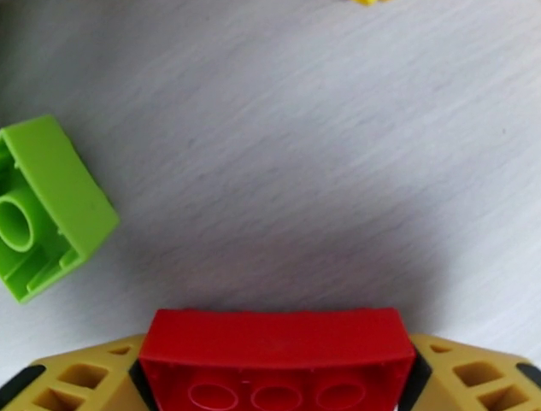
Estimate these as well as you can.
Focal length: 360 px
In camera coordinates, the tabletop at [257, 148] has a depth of 7.8 centimeters.
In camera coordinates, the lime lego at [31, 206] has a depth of 6.1 centimeters.
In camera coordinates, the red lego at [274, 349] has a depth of 7.7 centimeters.
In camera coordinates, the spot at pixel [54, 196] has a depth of 6.0 centimeters.
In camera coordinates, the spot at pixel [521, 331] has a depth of 10.2 centimeters.
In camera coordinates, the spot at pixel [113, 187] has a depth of 8.1 centimeters.
